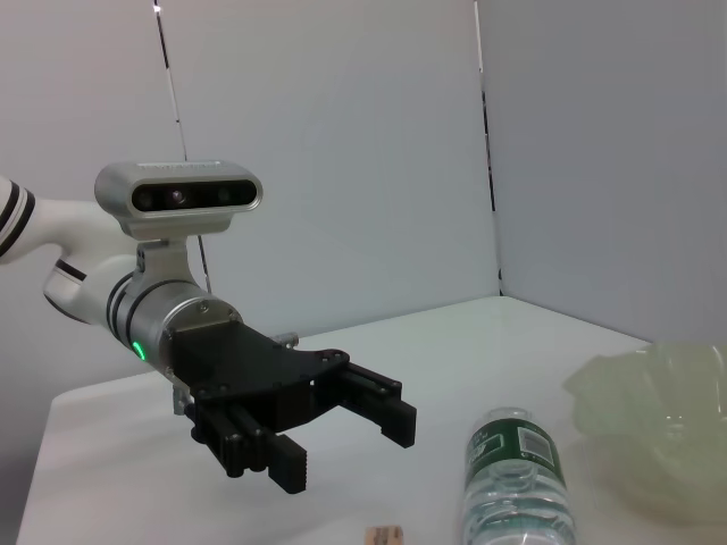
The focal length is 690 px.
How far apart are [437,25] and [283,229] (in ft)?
1.09

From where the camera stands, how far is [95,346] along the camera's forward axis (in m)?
0.83

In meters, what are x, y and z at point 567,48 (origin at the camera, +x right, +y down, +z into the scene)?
(0.213, -0.246, 0.755)

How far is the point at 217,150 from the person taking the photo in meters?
0.84

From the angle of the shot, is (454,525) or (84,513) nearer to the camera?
(454,525)

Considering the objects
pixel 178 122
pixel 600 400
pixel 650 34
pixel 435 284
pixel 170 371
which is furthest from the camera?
pixel 435 284

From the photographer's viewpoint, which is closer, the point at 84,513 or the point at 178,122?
the point at 84,513

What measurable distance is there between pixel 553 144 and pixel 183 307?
53.5 centimetres

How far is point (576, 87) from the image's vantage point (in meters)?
0.75

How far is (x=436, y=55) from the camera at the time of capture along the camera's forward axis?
906 millimetres

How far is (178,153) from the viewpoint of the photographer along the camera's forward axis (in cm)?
83.1

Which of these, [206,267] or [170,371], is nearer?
[170,371]

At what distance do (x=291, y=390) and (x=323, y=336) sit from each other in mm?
525

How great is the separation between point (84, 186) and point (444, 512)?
1.894 feet

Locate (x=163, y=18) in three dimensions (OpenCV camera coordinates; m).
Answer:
(-0.240, -0.296, 0.802)

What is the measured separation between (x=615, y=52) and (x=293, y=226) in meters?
0.43

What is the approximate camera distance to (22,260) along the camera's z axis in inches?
31.35

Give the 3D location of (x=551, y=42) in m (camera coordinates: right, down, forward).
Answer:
(0.202, -0.260, 0.778)

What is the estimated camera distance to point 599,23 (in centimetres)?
70.1

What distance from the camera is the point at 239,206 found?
0.42 metres

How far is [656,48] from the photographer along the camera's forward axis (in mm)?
637

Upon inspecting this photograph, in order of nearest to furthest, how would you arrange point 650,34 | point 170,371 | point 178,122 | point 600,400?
1. point 170,371
2. point 600,400
3. point 650,34
4. point 178,122

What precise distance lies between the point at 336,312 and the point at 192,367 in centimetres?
52.6
